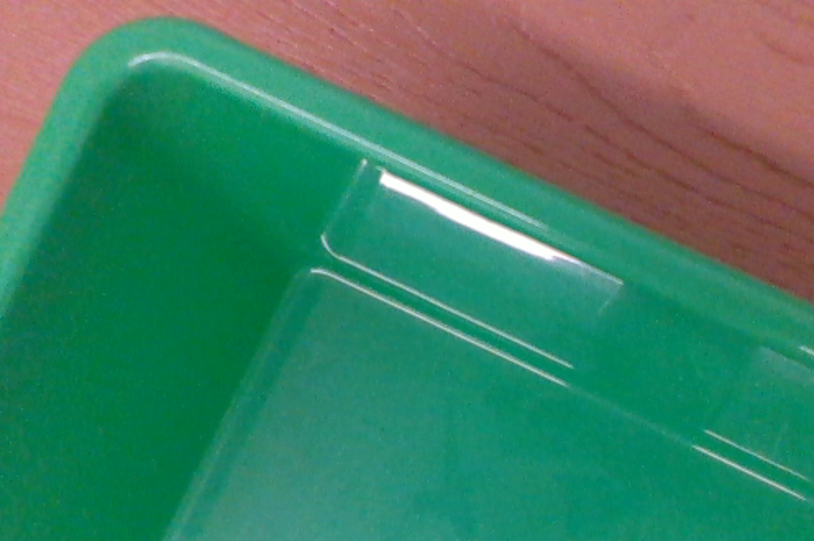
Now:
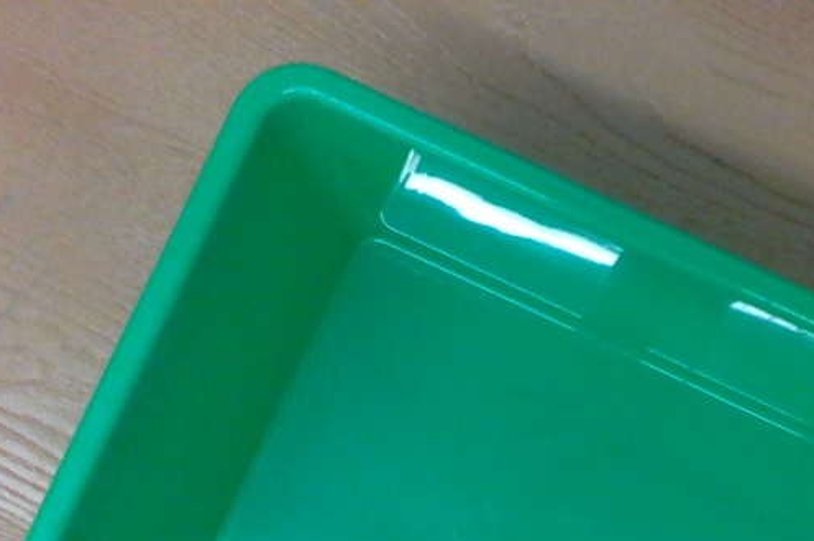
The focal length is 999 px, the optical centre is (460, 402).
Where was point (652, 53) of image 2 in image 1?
[685, 22]
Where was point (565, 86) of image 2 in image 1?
[568, 66]
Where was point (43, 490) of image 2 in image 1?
out of view
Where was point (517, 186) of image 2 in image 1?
[492, 203]
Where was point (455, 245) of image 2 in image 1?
[419, 278]
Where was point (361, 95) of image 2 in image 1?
[255, 65]
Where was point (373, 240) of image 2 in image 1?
[312, 270]
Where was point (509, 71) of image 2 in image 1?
[494, 46]
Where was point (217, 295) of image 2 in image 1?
[57, 360]
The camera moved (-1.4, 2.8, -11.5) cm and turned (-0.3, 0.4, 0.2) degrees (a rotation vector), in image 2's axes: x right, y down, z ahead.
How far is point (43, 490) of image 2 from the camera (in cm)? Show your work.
Match in image 1: out of view, so can't triangulate
Depth ≈ 48.5 cm
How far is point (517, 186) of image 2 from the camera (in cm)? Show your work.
Match in image 1: (492, 203)
Lens distortion: small
Corrected for the turn = (492, 203) rotated by (0.3, -0.4, -0.2) degrees = (484, 197)
Disparity in x = 484 − 517 = -33 px
Pixels from centre = 484 − 460 = 24 px
Depth = (focal length × move right − pixels from centre × move ahead) / disparity = (999 × (-1.4) − 24 × (-11.5)) / (-33) = (-1398.6 − (-276)) / (-33) = -1122.6 / (-33) = 34.0 cm
